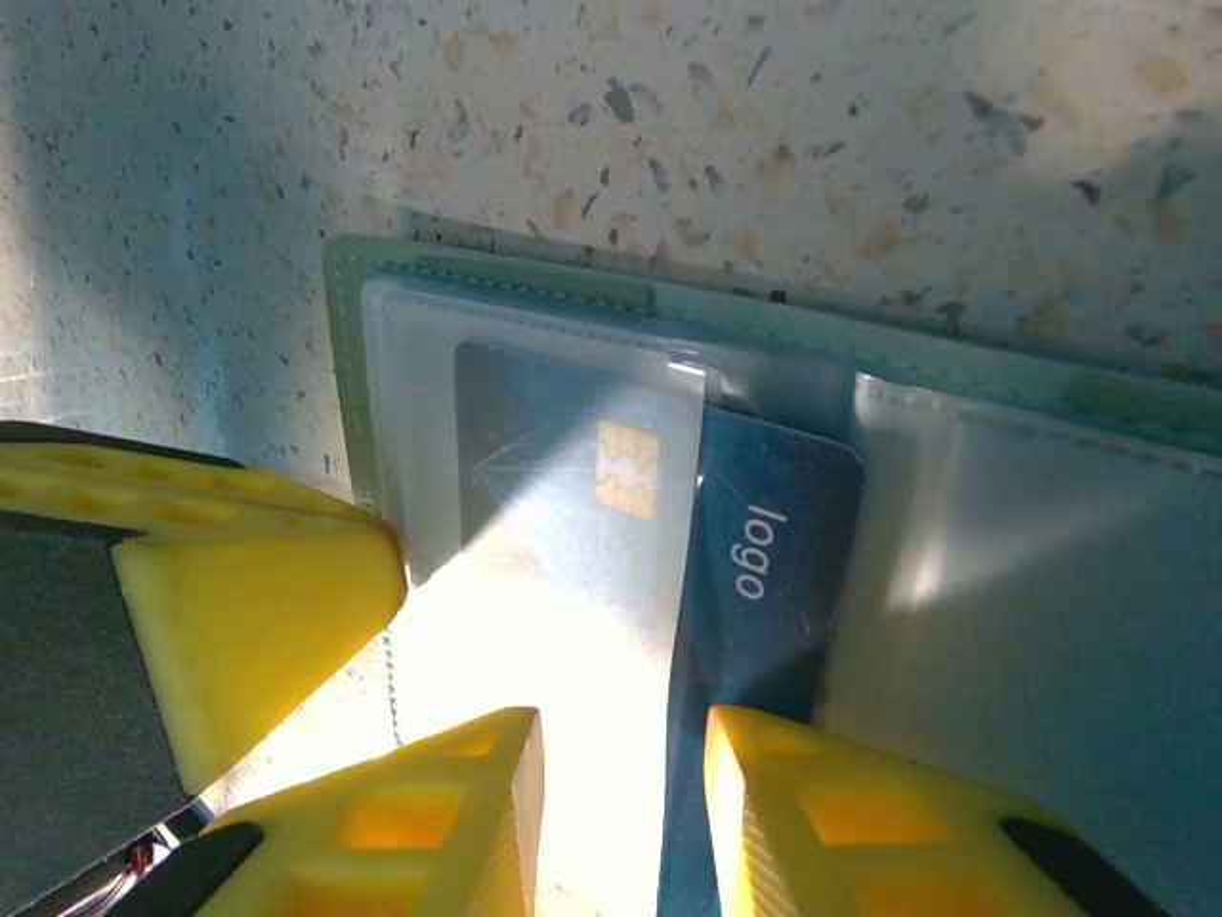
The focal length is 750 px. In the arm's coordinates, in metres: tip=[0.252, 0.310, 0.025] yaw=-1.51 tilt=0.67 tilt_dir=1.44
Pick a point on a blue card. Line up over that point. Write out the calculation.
Blue card: at (772, 574)
Spot straight below the gripper: (668, 705)
Gap right in the image ≈ 0.014 m
Gap up in the image ≈ 0.024 m
Image right, in the arm's axes = (cos(yaw), sin(yaw)) = (cos(-1.51), sin(-1.51)) = (0.061, -0.998)
Image up, in the arm's axes = (-sin(yaw), cos(yaw)) = (0.998, 0.061)
Move = gap right × image right + gap up × image up = 0.014 × (0.061, -0.998) + 0.024 × (0.998, 0.061) = (0.025, -0.013) m
Goal = tip + move = (0.252, 0.310) + (0.025, -0.013) = (0.277, 0.297) m
Distance to move = √(0.025² + (-0.013)²) = 0.028 m
Lined up before the move (within 0.02 m)? 0.028 ≥ 0.02, so no
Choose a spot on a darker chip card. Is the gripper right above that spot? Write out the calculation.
Darker chip card: at (564, 470)
Spot straight below the gripper: (668, 705)
Gap right in the image ≈ -0.017 m
Gap up in the image ≈ 0.029 m
Image right, in the arm's axes = (cos(yaw), sin(yaw)) = (cos(-1.51), sin(-1.51)) = (0.061, -0.998)
Image up, in the arm's axes = (-sin(yaw), cos(yaw)) = (0.998, 0.061)
Move = gap right × image right + gap up × image up = -0.017 × (0.061, -0.998) + 0.029 × (0.998, 0.061) = (0.028, 0.019) m
Goal = tip + move = (0.252, 0.310) + (0.028, 0.019) = (0.280, 0.329) m
Distance to move = √(0.028² + 0.019²) = 0.034 m
Lined up (within 0.02 m)? 0.034 ≥ 0.02, so no
